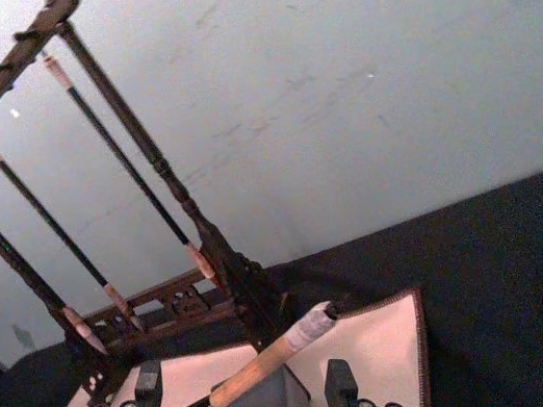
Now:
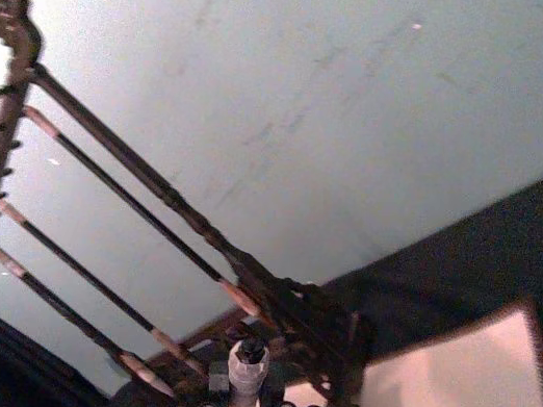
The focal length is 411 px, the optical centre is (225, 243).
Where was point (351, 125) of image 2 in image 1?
[305, 140]
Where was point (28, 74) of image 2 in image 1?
[57, 27]
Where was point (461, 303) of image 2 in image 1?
[368, 290]
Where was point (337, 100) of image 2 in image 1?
[299, 118]
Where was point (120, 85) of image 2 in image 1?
[108, 58]
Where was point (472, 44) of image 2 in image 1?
[406, 100]
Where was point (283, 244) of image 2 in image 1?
[225, 232]
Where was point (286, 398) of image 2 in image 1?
[214, 360]
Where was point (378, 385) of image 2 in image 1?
hidden
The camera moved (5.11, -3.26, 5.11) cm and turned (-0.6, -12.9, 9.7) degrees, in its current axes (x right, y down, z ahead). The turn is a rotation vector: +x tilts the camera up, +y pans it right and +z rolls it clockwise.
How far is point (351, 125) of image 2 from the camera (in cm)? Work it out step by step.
Match in image 1: (305, 140)
Lens distortion: small
With the camera's turn undone = (305, 140) rotated by (0.6, 12.9, -9.7) degrees = (386, 107)
Disparity in x = 386 - 351 = 35 px
Pixels from centre = 386 - 225 = 161 px
Depth = (focal length × move right - pixels from centre × move ahead) / disparity = (411 × 5.11 - 161 × 5.11) / 35 = (2100.21 - 822.71) / 35 = 1277.5 / 35 = 36.5 cm
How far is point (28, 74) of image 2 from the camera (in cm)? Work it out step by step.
Match in image 1: (57, 27)
Lens distortion: small
With the camera's turn undone = (57, 27) rotated by (0.6, 12.9, -9.7) degrees = (125, 59)
Disparity in x = 125 - 28 = 97 px
Pixels from centre = 125 - 225 = -100 px
Depth = (focal length × move right - pixels from centre × move ahead) / disparity = (411 × 5.11 - (-100) × 5.11) / 97 = (2100.21 - (-511)) / 97 = 2611.21 / 97 = 26.9 cm
